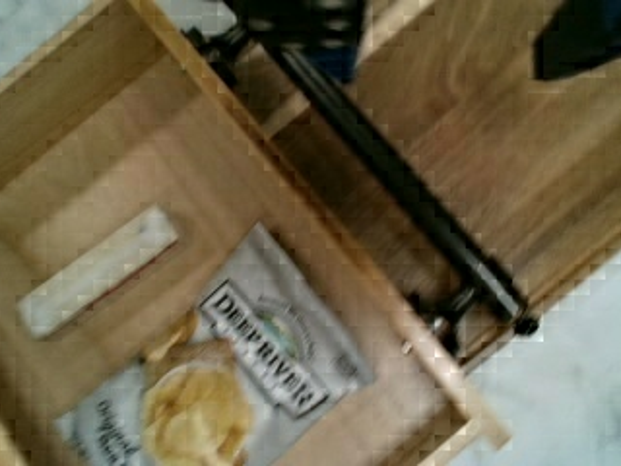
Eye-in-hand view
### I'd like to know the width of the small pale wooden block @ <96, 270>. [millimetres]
29 millimetres

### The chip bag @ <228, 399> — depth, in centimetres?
37.5 centimetres

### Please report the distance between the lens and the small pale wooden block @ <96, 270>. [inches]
15.7 inches

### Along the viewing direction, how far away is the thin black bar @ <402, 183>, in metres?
0.370 metres

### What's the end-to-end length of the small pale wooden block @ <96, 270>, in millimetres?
116 millimetres

